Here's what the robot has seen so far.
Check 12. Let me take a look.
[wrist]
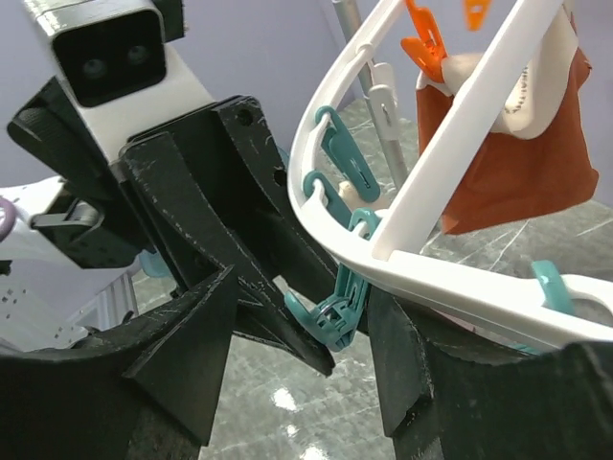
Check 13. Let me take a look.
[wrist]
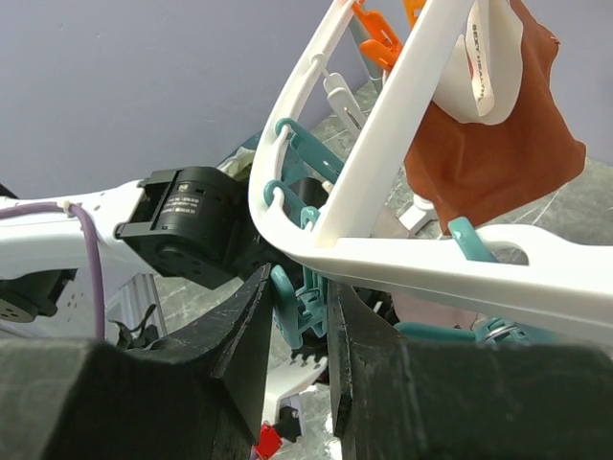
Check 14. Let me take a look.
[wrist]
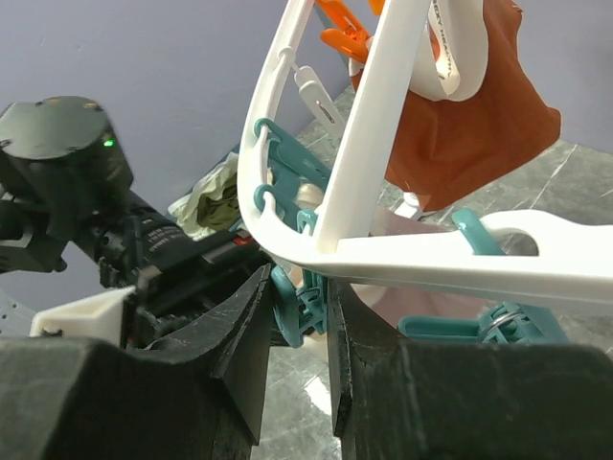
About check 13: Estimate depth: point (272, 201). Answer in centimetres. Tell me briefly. It's about 16.6 cm away.
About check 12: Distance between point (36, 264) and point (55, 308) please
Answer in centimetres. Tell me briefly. Estimated: 12.4 cm.
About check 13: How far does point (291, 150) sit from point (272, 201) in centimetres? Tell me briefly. It comes to 6.3 cm.
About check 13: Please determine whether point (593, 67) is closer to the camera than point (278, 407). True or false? False
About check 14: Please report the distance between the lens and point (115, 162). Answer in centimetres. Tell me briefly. Around 23.1 cm.
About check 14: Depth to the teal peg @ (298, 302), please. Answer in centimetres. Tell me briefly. 14.7 cm.
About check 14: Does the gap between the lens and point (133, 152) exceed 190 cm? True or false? False
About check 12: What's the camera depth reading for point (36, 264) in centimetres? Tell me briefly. Point (36, 264) sits about 80.2 cm away.
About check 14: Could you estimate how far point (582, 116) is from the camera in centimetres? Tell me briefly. Its depth is about 48.1 cm.
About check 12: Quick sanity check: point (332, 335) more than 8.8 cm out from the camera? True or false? True
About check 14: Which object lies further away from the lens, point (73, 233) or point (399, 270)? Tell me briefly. I'd go with point (73, 233).
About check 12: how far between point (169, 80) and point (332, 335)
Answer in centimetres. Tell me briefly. My estimate is 13.4 cm.
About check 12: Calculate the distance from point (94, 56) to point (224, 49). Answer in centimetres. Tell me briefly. 69.8 cm
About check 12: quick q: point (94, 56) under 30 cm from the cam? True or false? True
